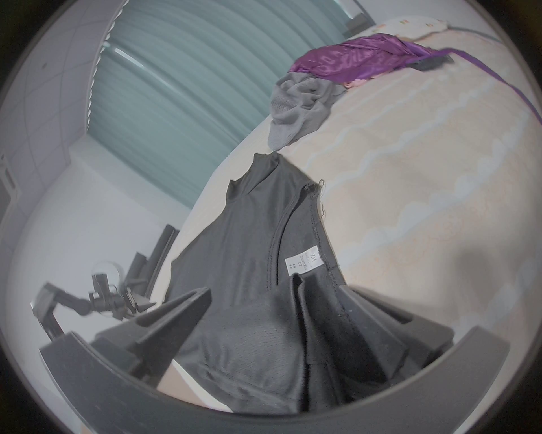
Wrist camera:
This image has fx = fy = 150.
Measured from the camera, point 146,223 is 74 inches away.
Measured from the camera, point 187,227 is 32 inches away.
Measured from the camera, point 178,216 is 95 inches away.
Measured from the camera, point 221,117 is 54 inches away.
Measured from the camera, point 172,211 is 91 inches away.
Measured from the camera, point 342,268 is 4 inches away.
